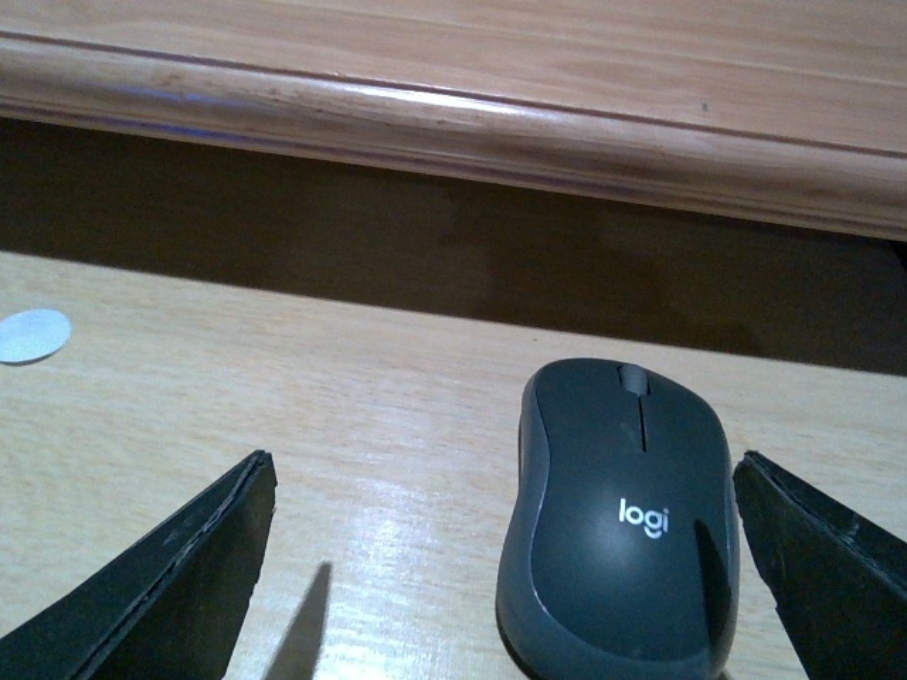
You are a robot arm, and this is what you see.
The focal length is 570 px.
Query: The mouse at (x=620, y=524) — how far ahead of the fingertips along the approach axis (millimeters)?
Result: 11 mm
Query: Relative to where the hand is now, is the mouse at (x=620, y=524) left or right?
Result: Right
